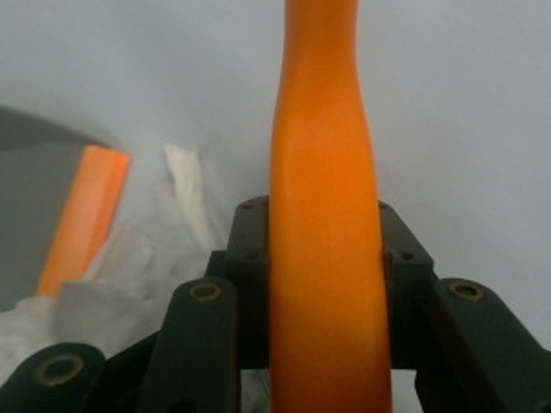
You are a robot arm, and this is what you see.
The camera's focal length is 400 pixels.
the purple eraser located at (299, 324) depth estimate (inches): Purple eraser not visible
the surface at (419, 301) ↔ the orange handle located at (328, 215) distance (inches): 1.0
